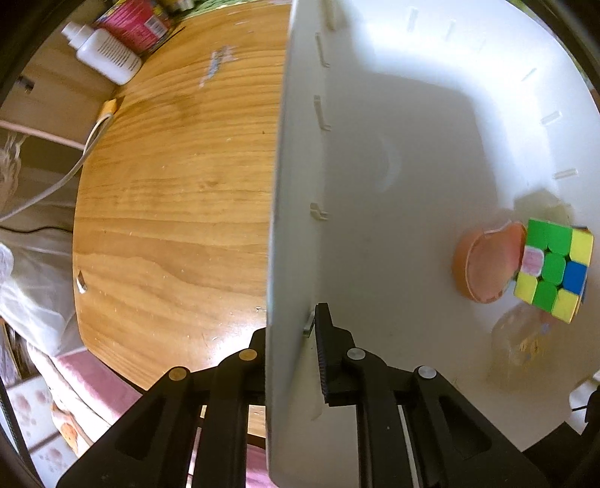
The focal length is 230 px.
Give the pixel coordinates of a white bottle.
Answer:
[105, 51]

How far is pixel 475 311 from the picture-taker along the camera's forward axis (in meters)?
0.124

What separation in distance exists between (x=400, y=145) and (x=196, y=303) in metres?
0.180

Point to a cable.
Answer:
(62, 183)

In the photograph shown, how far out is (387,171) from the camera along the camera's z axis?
0.431 feet

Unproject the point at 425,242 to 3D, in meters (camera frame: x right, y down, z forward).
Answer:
(0.078, -0.005, 0.129)

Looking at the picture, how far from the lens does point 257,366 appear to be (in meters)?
0.074

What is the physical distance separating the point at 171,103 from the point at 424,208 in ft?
0.735

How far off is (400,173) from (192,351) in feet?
0.652

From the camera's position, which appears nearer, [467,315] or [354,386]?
[354,386]

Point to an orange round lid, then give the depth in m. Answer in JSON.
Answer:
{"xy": [483, 268], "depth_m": 0.109}

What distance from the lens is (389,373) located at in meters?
0.070

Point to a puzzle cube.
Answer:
(553, 273)

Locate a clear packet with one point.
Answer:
(525, 349)

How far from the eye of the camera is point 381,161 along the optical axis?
132mm

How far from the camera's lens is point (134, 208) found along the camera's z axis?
0.527 ft

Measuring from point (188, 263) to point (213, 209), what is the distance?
0.143ft

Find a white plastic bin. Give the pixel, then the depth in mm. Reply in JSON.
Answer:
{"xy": [375, 131], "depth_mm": 131}

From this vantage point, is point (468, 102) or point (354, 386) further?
point (468, 102)

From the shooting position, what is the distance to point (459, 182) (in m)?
0.123

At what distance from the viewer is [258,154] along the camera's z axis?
144 mm

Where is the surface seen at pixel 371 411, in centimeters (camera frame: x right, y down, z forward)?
(1.9, 4.4, 5.0)
